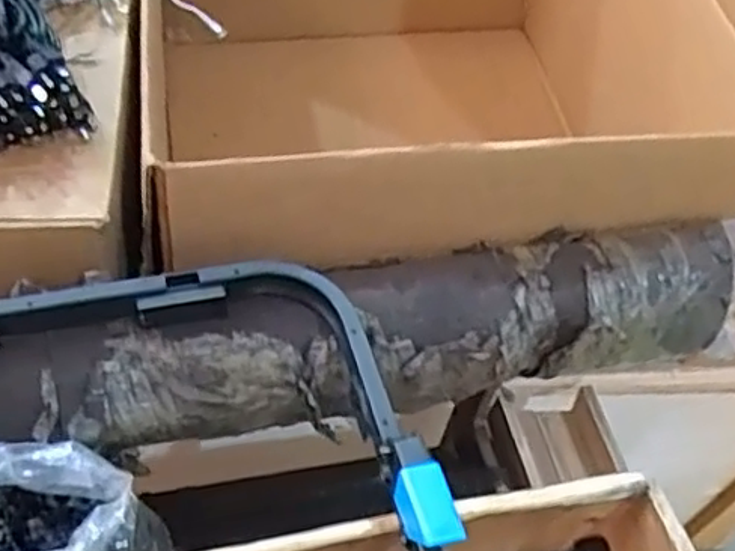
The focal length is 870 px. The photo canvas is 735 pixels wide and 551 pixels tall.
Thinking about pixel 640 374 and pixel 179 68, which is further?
pixel 179 68

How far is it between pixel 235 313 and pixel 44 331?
150 mm

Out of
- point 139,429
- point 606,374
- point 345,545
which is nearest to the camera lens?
point 345,545

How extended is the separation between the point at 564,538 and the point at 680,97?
705mm

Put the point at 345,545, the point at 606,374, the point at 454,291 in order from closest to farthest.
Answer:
1. the point at 345,545
2. the point at 454,291
3. the point at 606,374

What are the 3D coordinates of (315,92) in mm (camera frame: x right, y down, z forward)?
(-77, -256, 1259)

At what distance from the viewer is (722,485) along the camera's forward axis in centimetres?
126.5

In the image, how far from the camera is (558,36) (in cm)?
123.2

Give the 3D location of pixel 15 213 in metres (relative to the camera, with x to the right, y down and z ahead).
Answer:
(-0.280, -0.050, 0.675)

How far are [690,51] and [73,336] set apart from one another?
878 millimetres

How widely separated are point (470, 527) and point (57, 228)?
392 mm

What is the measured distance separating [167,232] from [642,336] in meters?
0.421

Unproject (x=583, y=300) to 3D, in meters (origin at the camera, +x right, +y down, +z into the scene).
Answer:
(0.179, 0.023, 0.759)

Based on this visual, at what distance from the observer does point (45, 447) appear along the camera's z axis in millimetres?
629

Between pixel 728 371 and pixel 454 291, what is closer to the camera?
pixel 454 291

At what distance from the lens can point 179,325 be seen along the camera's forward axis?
0.686 metres

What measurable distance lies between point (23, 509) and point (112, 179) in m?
0.272

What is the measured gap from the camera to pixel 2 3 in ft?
2.506

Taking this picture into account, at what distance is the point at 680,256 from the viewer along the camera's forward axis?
0.793 metres

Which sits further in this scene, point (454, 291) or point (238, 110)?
point (238, 110)

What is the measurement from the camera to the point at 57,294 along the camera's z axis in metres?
0.648

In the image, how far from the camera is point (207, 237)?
2.381 ft

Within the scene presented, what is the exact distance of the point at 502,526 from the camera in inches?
25.70
